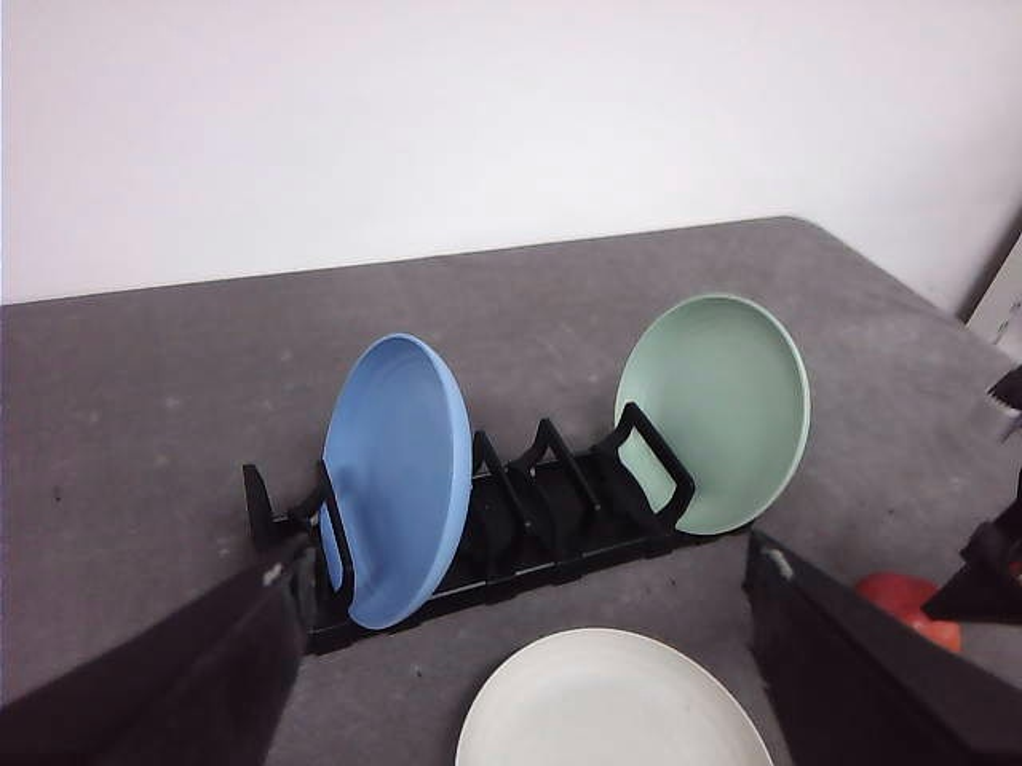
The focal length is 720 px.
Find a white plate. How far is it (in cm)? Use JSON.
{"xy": [615, 702], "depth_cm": 50.0}
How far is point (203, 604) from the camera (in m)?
0.098
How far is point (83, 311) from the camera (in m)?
0.739
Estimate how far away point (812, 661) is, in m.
0.098
